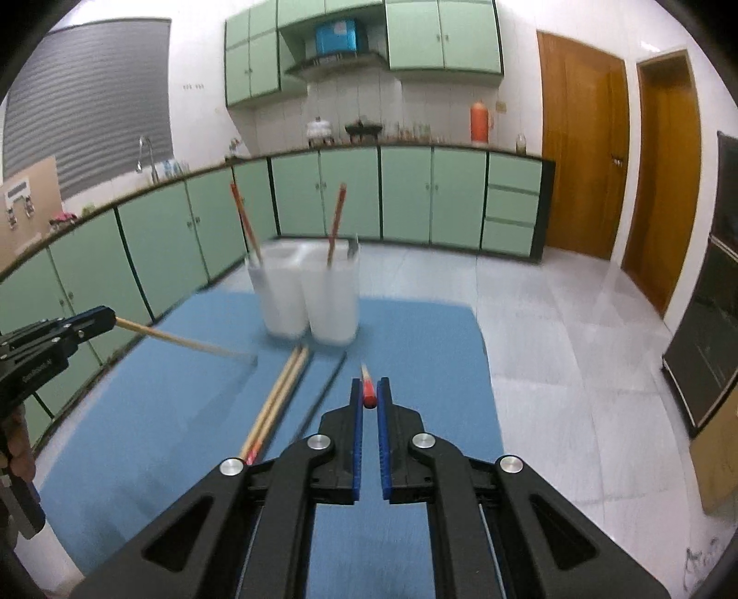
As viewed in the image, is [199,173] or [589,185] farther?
[589,185]

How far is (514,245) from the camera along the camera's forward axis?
1.767m

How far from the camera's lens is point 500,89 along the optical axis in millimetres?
1554

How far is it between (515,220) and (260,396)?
1909 millimetres

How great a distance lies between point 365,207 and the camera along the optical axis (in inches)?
78.60

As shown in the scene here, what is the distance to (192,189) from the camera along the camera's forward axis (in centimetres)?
135.8

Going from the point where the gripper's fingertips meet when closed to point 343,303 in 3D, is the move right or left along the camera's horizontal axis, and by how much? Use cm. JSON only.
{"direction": "left", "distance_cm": 3.3}

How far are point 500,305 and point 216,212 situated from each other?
6.003 feet

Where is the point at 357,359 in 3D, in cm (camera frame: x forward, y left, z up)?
(37.0, 1.5, -6.0)

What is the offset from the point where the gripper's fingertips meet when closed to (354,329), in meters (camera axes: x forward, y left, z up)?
(0.268, 0.021, 0.015)

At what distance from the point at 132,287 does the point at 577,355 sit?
7.324 feet

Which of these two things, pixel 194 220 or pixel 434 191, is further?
pixel 434 191

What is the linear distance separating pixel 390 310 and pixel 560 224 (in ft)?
7.854

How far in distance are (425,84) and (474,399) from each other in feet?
8.107

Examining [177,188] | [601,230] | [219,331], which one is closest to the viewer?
[219,331]

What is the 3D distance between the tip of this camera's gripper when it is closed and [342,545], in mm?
162

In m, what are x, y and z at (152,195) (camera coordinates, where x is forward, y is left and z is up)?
(1.111, 1.176, 0.649)

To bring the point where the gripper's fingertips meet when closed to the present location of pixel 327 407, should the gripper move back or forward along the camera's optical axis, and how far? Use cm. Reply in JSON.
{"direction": "forward", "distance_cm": 17.5}

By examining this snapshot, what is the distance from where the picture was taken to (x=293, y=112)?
216.8 cm

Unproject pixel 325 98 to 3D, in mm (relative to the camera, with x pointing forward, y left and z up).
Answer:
(2023, 396, 1968)

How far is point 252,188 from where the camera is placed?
74.75 inches

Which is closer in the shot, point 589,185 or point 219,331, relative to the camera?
point 219,331

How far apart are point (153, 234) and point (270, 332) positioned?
1.371 metres

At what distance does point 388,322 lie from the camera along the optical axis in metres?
0.434

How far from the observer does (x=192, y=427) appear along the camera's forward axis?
0.886 feet

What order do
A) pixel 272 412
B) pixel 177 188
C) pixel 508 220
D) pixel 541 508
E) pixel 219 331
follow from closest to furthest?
pixel 541 508, pixel 272 412, pixel 219 331, pixel 177 188, pixel 508 220

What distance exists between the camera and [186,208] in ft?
4.441
